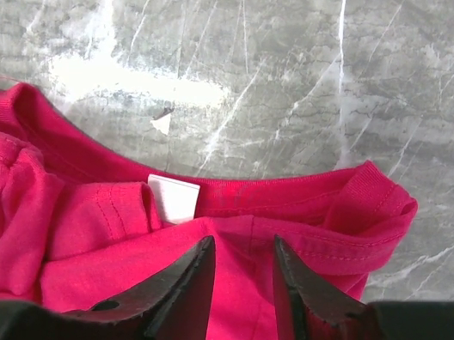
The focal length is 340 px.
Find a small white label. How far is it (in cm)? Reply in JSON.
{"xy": [175, 197], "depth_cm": 16.4}
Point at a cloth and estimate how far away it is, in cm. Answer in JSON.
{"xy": [69, 232], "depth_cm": 15.6}
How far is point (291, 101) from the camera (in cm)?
16.6
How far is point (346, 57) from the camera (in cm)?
16.0
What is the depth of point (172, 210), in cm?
16.6
